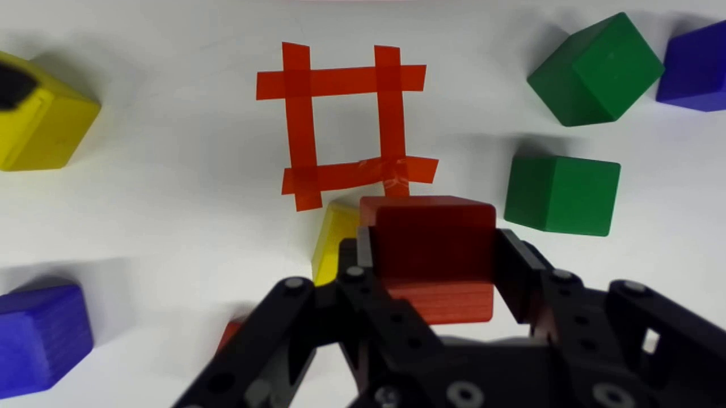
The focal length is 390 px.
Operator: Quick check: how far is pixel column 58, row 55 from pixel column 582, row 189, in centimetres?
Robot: 34.2 centimetres
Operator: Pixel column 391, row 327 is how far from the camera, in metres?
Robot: 0.091 metres
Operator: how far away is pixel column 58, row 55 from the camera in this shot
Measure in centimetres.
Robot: 24.3 centimetres
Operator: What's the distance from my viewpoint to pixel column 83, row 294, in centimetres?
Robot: 25.9 centimetres
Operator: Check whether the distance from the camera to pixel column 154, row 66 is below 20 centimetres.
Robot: Nope
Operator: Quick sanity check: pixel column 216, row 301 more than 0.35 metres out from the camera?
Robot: Nope
